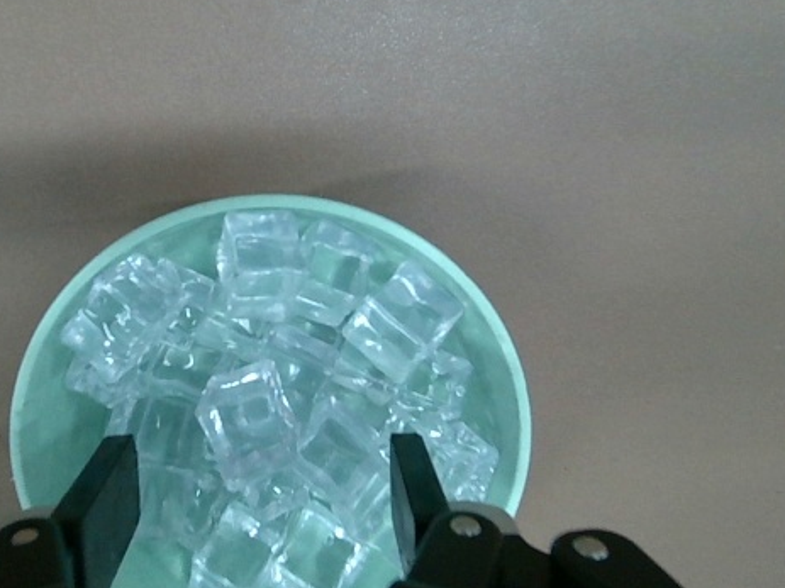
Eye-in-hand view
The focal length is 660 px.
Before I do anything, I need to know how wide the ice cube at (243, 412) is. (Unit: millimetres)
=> ~24 mm
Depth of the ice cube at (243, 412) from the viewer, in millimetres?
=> ~185 mm
